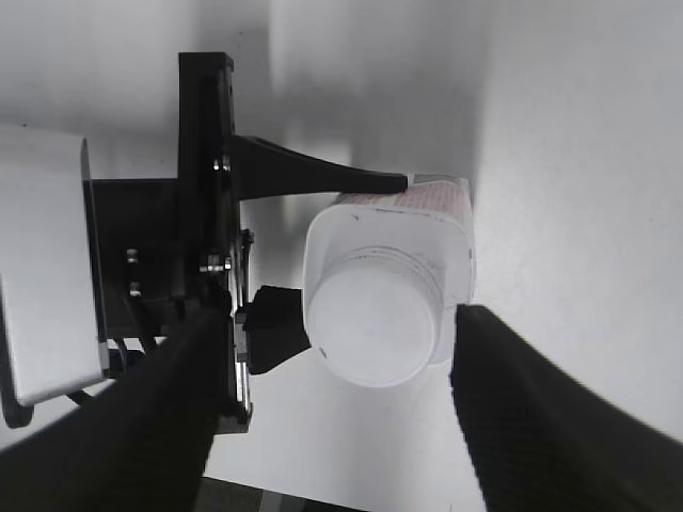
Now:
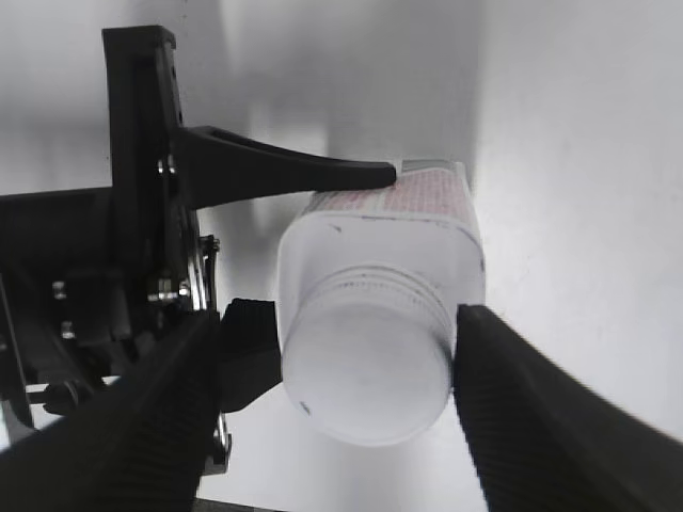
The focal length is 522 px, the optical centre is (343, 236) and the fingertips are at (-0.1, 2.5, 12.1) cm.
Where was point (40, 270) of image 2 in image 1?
[117, 239]
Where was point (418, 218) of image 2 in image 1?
[421, 212]
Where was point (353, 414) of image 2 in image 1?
[361, 358]
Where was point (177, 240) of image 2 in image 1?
[225, 224]
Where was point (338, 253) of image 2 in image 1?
[356, 235]
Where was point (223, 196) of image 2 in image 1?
[267, 186]
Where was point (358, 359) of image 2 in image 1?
[367, 314]
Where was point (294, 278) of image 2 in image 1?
[319, 254]
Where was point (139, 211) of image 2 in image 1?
[197, 198]
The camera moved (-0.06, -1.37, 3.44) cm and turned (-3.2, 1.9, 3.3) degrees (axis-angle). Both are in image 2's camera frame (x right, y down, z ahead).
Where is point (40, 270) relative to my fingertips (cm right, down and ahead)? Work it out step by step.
Match in image 1: (117, 239)
Lens distortion: small
With the camera's turn undone = (117, 239) rotated by (3.2, -1.9, -3.3) degrees = (96, 223)
Disparity in x = 96 - 40 = 56 px
Pixels from centre = 96 - 343 = -247 px
Depth = (focal length · move right - pixels from centre · move ahead) / disparity = (522 · (-0.06) - (-247) · 3.44) / 56 = (-31.32 - (-849.68)) / 56 = 818.36 / 56 = 14.6 cm
Right of the camera = (x - centre x) · depth / focal length = (40 - 343) · 14.6 / 522 = -8.5 cm
Down from the camera = (y - centre y) · depth / focal length = (270 - 236) · 14.6 / 522 = 1.0 cm
From the fingertips = (right, down, depth) - fingertips = (-8.5, 1.0, 14.6) - (-0.1, 2.5, 12.1) = (-8.4, -1.5, 2.5) cm
Between the fingers? no
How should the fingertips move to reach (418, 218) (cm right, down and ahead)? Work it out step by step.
Match in image 1: (421, 212)
Lens distortion: small
With the camera's turn undone = (421, 212) rotated by (3.2, -1.9, -3.3) degrees = (401, 179)
Disparity in y = 179 - 218 = -39 px
Pixels from centre = 179 - 236 = -57 px
Depth = (focal length · move down - pixels from centre · move ahead) / disparity = (522 · (-1.37) - (-57) · 3.44) / (-39) = (-715.14 - (-196.08)) / (-39) = -519.06 / (-39) = 13.3 cm
Right of the camera = (x - centre x) · depth / focal length = (418 - 343) · 13.3 / 522 = 1.9 cm
Down from the camera = (y - centre y) · depth / focal length = (218 - 236) · 13.3 / 522 = -0.5 cm
From the fingertips = (right, down, depth) - fingertips = (1.9, -0.5, 13.3) - (-0.1, 2.5, 12.1) = (2.0, -3.0, 1.2) cm
Between the fingers? no
